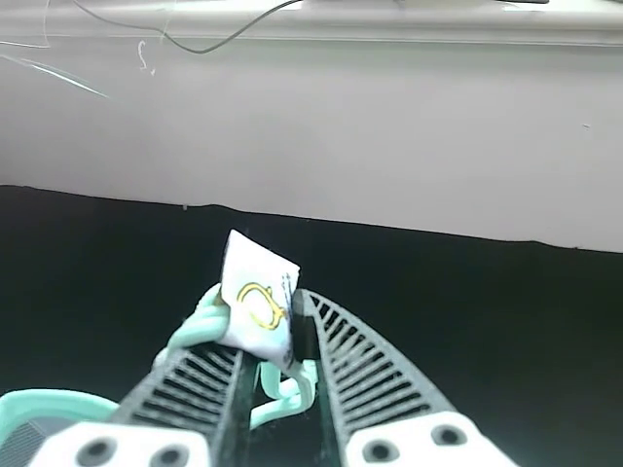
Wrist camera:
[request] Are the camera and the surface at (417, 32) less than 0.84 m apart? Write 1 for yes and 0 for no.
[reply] 1
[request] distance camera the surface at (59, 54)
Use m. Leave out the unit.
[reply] 0.478
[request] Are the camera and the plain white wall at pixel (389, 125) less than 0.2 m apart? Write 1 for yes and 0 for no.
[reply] 0
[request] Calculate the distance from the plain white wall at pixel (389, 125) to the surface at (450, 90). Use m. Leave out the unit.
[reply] 0.064
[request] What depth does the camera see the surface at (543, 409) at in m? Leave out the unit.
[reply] 0.401
